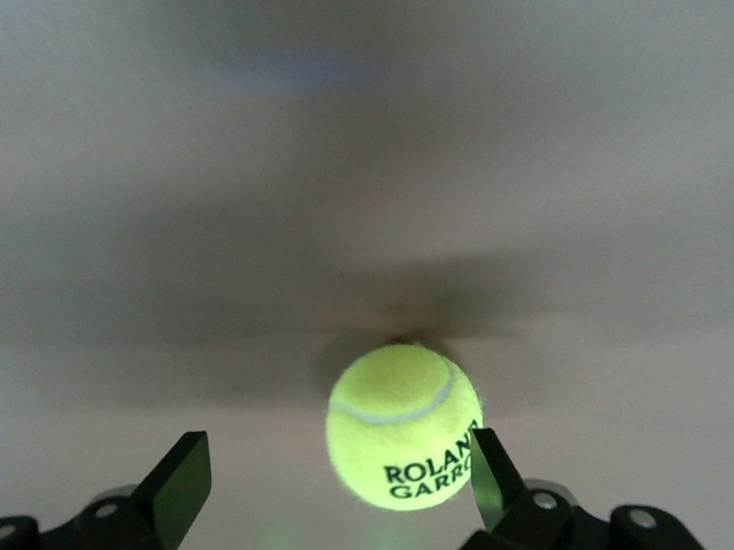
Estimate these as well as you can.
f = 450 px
What is the distance between the camera and the spot at pixel (118, 499)?
10.8 cm.

The spot at pixel (119, 301) to the spot at pixel (610, 169), how far?
20.4 cm.

Need to know if the spot at pixel (119, 301) is further from the camera than the spot at pixel (610, 169).
Yes.

